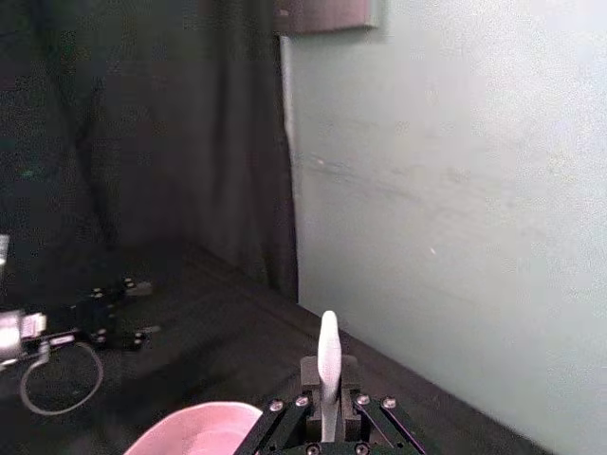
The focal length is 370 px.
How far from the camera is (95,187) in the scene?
2.825 feet

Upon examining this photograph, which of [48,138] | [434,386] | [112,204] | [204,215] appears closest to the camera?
[434,386]

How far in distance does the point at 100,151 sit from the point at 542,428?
1114 millimetres

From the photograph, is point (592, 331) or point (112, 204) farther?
point (112, 204)

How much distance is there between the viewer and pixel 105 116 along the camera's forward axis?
2.676ft

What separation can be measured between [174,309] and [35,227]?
1.288 ft

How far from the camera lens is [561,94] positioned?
0.565 meters

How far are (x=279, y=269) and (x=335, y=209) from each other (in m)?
0.271

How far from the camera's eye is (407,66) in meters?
0.721

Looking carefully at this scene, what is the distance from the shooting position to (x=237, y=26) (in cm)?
86.7

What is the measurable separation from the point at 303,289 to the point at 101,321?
0.740m

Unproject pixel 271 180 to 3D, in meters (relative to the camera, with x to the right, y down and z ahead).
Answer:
(-0.084, -0.129, 1.013)

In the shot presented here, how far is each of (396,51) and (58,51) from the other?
0.663 m

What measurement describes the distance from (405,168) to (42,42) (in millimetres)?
754

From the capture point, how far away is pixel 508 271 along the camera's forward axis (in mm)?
704

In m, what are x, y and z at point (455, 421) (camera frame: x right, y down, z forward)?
(0.188, 0.238, 0.456)

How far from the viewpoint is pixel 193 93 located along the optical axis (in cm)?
88.8

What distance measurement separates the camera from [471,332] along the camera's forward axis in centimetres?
79.9

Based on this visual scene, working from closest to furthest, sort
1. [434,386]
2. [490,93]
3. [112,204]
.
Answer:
[434,386] → [490,93] → [112,204]

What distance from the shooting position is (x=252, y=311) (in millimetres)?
678

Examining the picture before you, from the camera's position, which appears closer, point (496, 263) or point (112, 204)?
point (496, 263)

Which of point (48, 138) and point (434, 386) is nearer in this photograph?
point (434, 386)

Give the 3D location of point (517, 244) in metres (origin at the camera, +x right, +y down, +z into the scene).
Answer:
(0.392, 0.029, 0.678)
